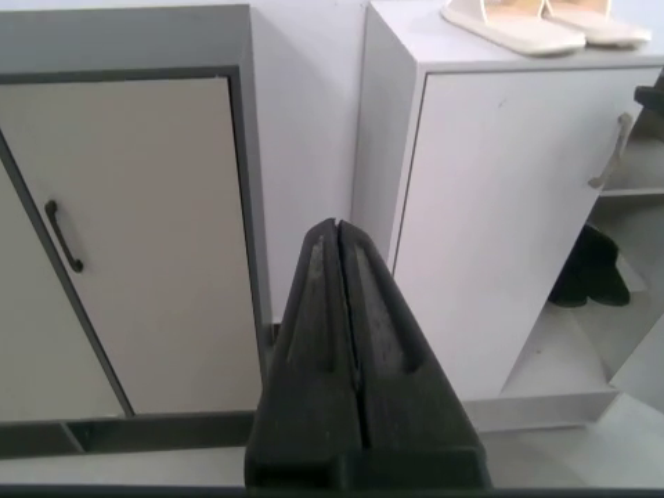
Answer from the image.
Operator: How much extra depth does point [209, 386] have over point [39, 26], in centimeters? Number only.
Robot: 20.0
